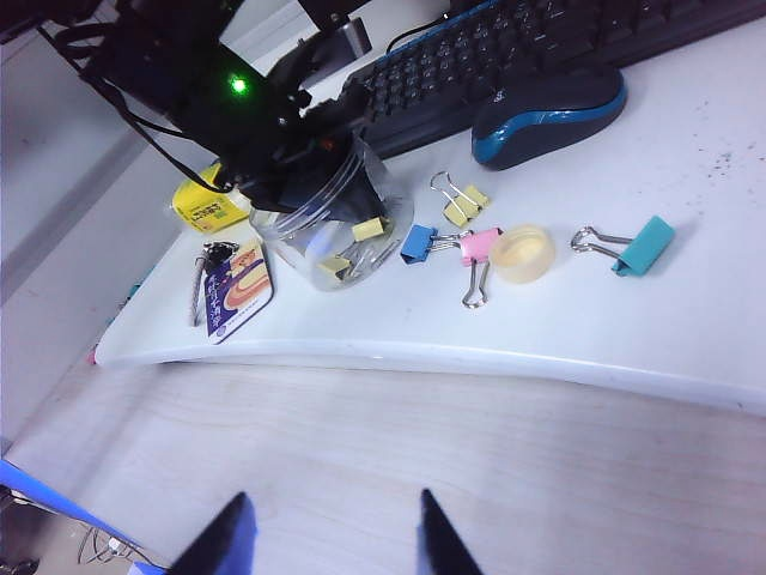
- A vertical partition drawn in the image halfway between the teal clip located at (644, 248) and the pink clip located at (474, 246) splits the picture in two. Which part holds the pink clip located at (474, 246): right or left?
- Left
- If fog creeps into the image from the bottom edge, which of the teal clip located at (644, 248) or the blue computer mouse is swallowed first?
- The teal clip
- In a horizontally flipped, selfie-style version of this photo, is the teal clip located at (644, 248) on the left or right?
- Left
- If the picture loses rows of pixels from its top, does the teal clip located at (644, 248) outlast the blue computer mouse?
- Yes
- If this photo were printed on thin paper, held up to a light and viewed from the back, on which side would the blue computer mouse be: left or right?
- Left
